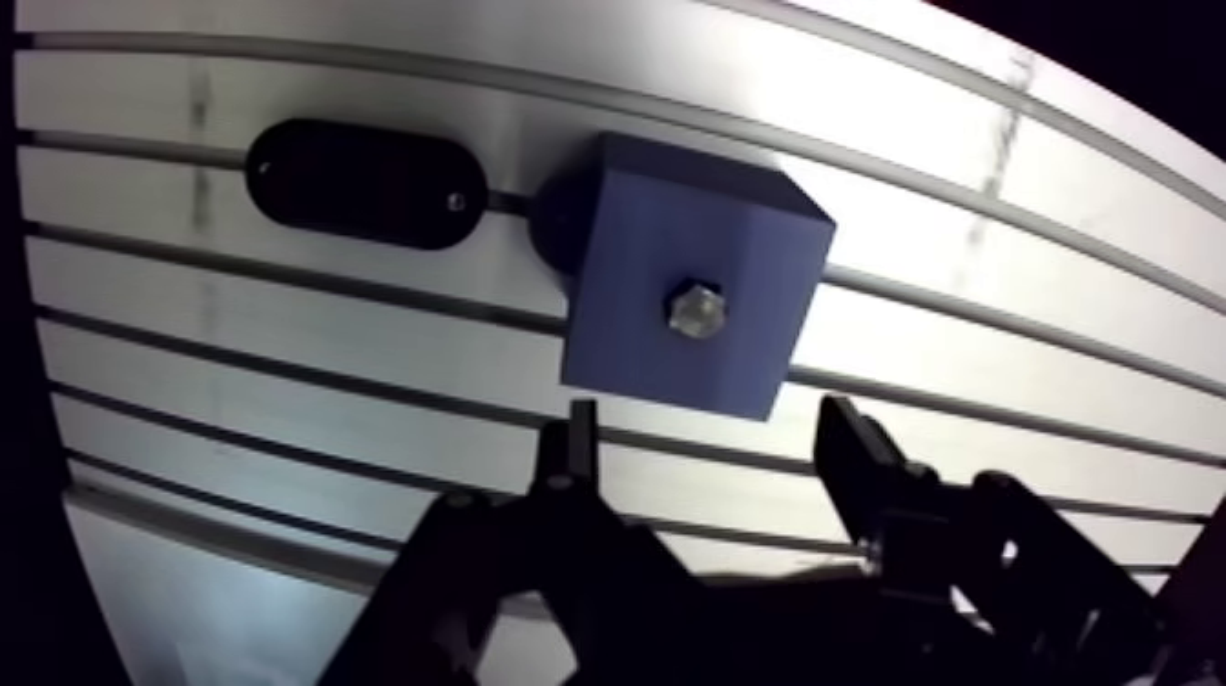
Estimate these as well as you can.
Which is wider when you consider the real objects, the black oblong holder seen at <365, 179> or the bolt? the black oblong holder
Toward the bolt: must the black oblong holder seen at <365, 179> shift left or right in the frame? right
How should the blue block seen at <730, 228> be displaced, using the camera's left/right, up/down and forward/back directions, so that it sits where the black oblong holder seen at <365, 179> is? left 130 millimetres, then up 30 millimetres, then forward 51 millimetres
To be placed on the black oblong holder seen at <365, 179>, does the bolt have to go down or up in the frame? up
